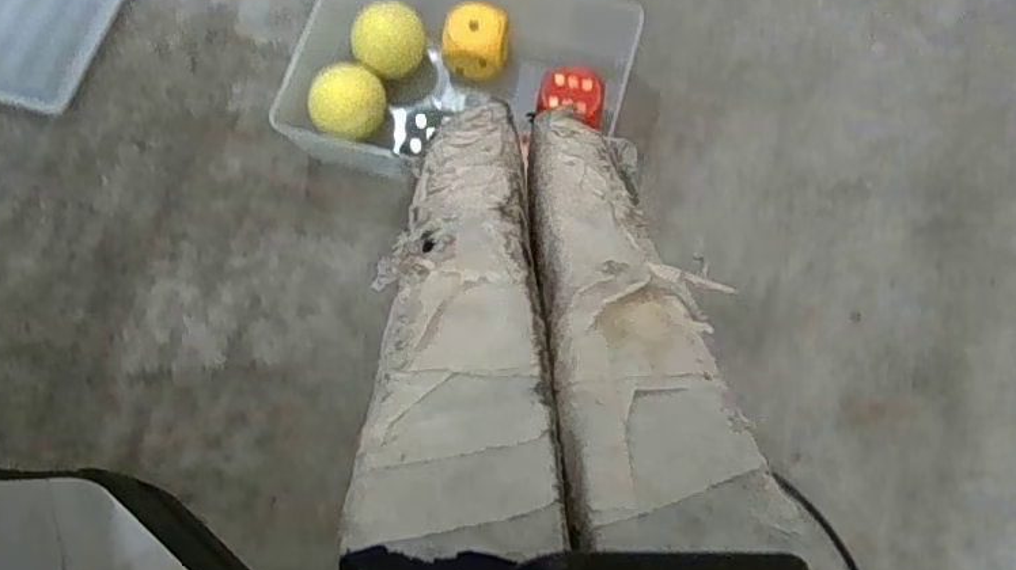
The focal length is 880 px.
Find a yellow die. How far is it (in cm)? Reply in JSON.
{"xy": [476, 27], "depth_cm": 72.8}
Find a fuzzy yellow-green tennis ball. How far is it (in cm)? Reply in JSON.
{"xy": [385, 27], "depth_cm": 73.0}
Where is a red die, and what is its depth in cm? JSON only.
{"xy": [572, 88], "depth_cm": 69.9}
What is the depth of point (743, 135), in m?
0.727
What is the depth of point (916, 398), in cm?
64.0
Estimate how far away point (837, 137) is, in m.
0.718
